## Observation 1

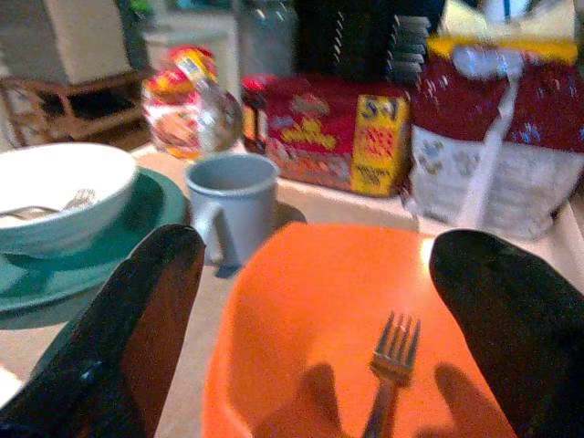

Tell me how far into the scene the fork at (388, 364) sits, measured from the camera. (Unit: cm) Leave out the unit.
23.0
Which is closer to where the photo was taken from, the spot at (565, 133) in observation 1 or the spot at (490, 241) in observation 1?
spot at (490, 241) in observation 1
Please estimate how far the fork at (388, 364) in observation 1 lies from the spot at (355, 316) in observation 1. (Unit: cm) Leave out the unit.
3.7
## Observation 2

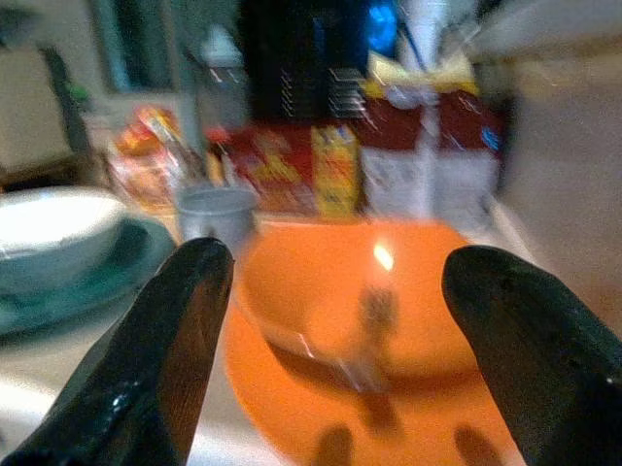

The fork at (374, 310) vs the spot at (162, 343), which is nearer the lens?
spot at (162, 343)
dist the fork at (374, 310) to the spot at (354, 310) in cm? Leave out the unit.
1.6
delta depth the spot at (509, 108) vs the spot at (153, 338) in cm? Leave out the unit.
36.7
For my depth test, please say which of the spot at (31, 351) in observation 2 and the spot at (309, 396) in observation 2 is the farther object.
spot at (31, 351) in observation 2
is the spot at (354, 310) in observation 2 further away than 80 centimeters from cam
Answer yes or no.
no
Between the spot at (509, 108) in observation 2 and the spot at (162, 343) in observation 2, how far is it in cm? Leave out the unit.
46.5
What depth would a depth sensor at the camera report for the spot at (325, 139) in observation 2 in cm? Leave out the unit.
49.6
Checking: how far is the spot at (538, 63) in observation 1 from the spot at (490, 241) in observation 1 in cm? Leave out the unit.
30.5
